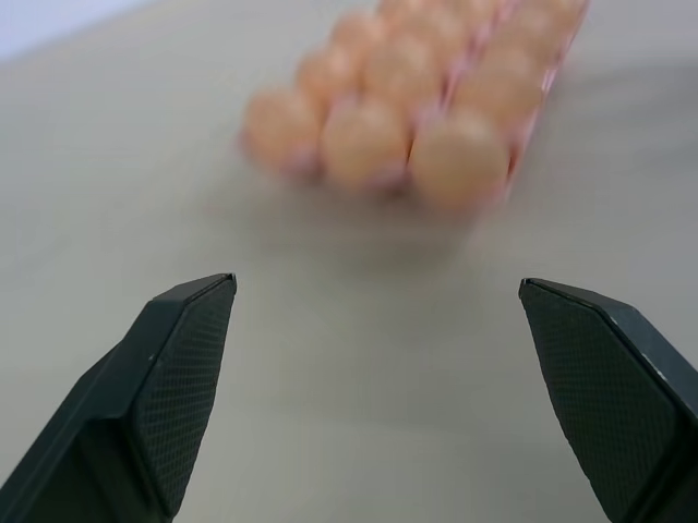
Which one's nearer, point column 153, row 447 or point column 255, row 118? point column 153, row 447
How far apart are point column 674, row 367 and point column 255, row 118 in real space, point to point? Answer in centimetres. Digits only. 19.3
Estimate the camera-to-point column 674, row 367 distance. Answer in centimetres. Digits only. 6.2
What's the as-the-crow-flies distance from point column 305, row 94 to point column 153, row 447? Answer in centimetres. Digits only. 19.9
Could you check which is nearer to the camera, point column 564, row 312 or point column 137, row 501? point column 137, row 501
